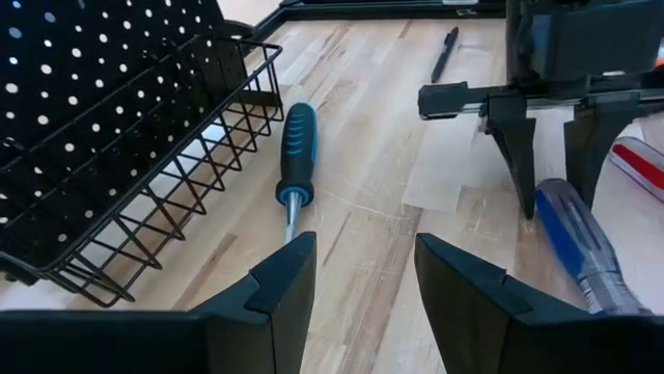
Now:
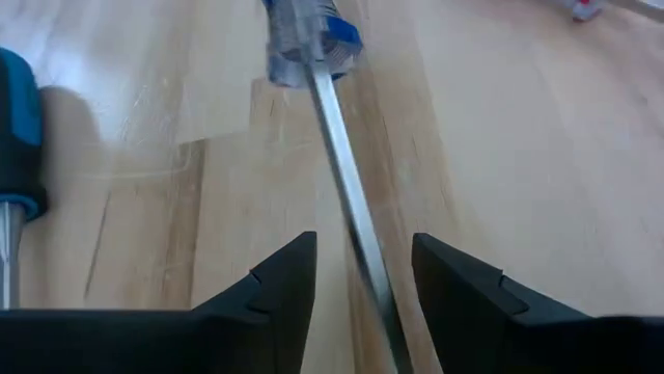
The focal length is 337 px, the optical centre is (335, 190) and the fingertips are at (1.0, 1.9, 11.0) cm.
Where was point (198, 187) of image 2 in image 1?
[413, 234]
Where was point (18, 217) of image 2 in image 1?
[300, 202]
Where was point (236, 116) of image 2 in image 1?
[446, 203]
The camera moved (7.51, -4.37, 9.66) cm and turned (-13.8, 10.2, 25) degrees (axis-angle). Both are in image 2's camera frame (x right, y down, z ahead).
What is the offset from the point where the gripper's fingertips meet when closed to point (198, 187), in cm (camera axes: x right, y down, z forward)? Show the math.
Match in image 1: (413, 234)
Lens distortion: small
Corrected for the turn = (413, 234) rotated by (13.8, -10.2, -25) degrees = (347, 131)
Shift in x = 347 - 198 = 149 px
Pixels from centre = 347 - 335 = 12 px
Depth = (focal length · move right - pixels from centre · move ahead) / shift = (337 · 7.51 - 12 · 9.66) / 149 = (2530.87 - 115.92) / 149 = 2414.95 / 149 = 16.2 cm
Right of the camera = (x - centre x) · depth / focal length = (198 - 335) · 16.2 / 337 = -6.6 cm
Down from the camera = (y - centre y) · depth / focal length = (187 - 190) · 16.2 / 337 = -0.1 cm
From the fingertips = (right, down, depth) - fingertips = (-6.6, -0.1, 16.2) - (1.0, 1.9, 11.0) = (-7.6, -2.0, 5.2) cm
Between the fingers? no
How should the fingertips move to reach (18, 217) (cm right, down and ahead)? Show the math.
Match in image 1: (300, 202)
Lens distortion: small
Corrected for the turn = (300, 202) rotated by (13.8, -10.2, -25) degrees = (229, 149)
Shift in x = 229 - 18 = 211 px
Pixels from centre = 229 - 335 = -106 px
Depth = (focal length · move right - pixels from centre · move ahead) / shift = (337 · 7.51 - (-106) · 9.66) / 211 = (2530.87 - (-1023.96)) / 211 = 3554.83 / 211 = 16.8 cm
Right of the camera ≈ -16.0 cm
Down from the camera ≈ 1.4 cm
From the fingertips = (right, down, depth) - fingertips = (-16.0, 1.4, 16.8) - (1.0, 1.9, 11.0) = (-17.0, -0.5, 5.8) cm
Between the fingers? no
